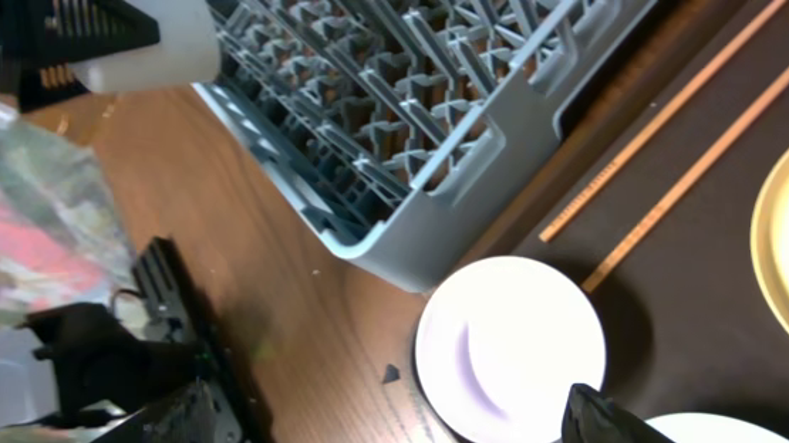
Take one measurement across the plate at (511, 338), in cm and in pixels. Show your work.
Real size ~ 12.0 cm
Edge pixels: (448, 424), (566, 278)
Size in the image = sqrt((566 - 448)**2 + (424 - 278)**2) = 188 px
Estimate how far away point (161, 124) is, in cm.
67.7
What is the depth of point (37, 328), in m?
0.371
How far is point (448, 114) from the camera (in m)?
0.388
